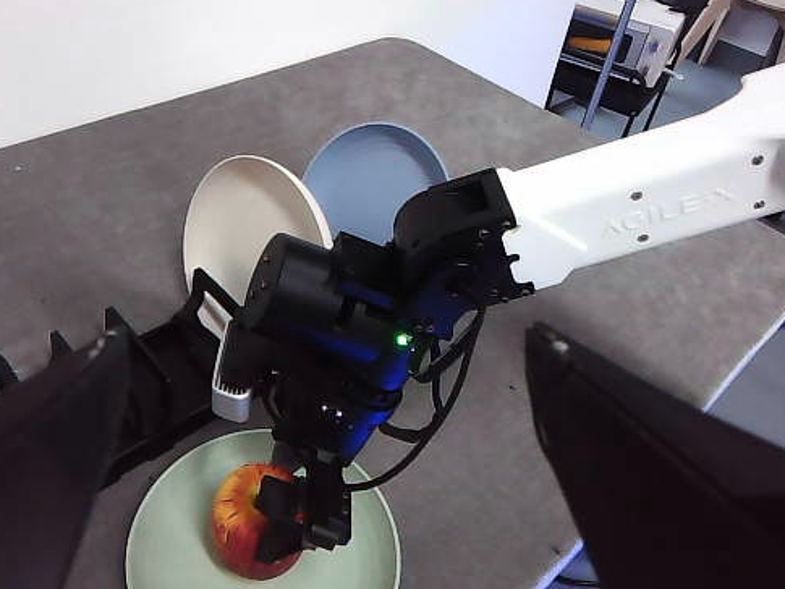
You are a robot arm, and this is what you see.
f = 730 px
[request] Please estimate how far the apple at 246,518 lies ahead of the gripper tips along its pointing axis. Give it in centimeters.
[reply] Still 28.6 centimeters.
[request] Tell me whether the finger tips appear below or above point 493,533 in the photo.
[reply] In the photo, the finger tips are above point 493,533.
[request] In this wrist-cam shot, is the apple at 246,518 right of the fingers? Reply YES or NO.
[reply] NO.
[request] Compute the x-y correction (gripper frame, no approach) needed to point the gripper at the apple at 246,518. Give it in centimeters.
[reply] Move the gripper 5.6 centimeters left and 31.2 centimeters down.
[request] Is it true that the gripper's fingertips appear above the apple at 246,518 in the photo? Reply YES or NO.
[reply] YES.
